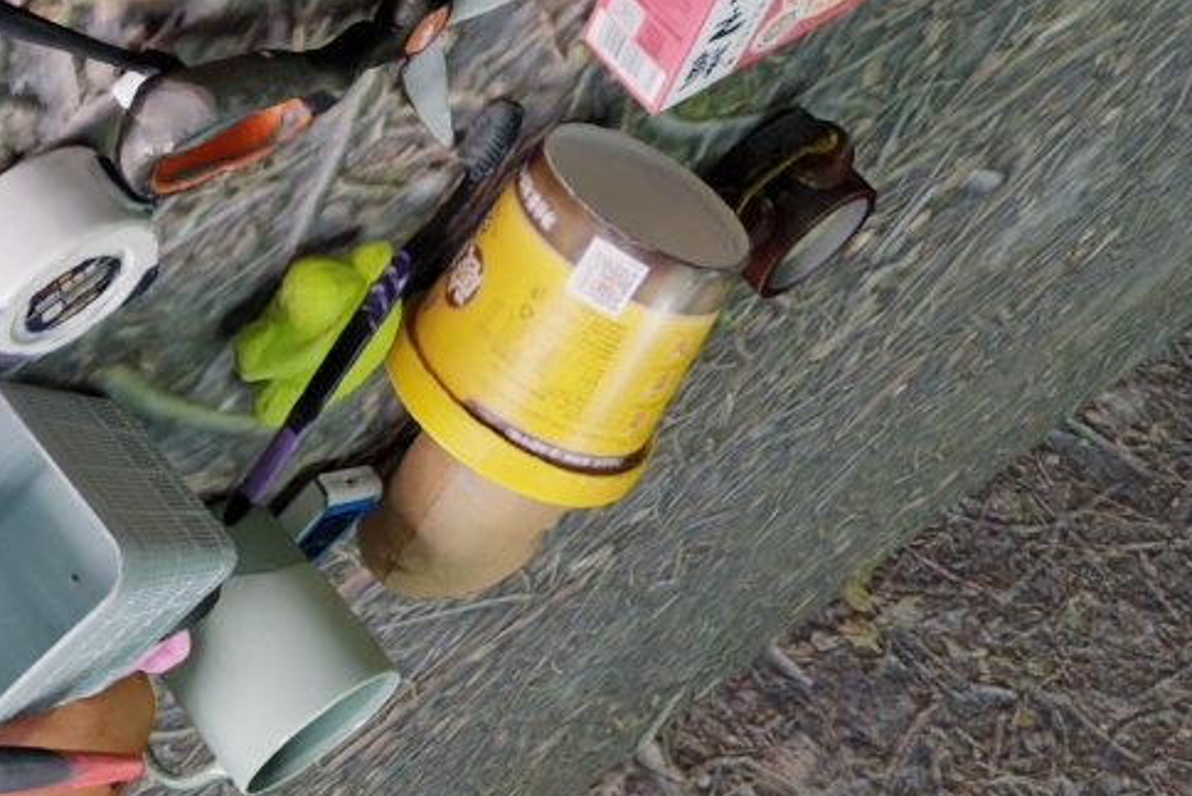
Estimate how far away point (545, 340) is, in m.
0.842
